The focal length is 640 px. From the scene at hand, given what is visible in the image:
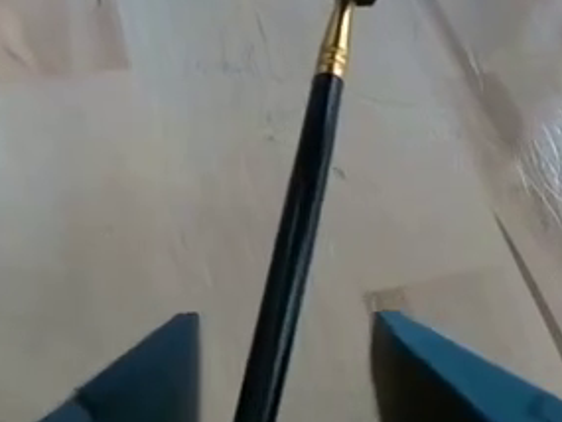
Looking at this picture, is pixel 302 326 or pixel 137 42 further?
pixel 137 42

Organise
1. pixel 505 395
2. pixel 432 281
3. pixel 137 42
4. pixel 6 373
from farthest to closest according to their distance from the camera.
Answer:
1. pixel 137 42
2. pixel 432 281
3. pixel 6 373
4. pixel 505 395

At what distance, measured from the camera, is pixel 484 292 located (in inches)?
6.42

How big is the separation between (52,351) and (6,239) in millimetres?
31

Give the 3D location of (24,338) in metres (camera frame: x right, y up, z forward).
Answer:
(-0.057, -0.028, 0.138)

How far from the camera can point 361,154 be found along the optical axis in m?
0.18

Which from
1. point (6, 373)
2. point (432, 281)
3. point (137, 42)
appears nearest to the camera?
point (6, 373)

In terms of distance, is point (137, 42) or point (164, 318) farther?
point (137, 42)

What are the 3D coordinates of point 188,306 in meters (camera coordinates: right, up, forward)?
(-0.022, -0.022, 0.148)

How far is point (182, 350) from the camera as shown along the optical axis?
0.09m

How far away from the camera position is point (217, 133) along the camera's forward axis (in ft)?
0.58

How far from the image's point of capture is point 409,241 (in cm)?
16.7

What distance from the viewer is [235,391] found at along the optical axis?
5.51 inches

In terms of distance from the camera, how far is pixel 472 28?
0.698 feet

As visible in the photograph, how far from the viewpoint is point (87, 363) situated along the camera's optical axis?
0.14m

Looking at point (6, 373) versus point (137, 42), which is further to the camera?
point (137, 42)

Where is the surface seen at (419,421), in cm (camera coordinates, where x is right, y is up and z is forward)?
(1.9, -3.0, 9.1)

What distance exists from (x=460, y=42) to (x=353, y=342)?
10.9cm

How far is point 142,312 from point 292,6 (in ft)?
0.37

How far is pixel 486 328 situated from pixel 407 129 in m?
0.06

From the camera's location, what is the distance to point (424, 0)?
0.711ft

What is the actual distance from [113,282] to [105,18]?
0.286 ft
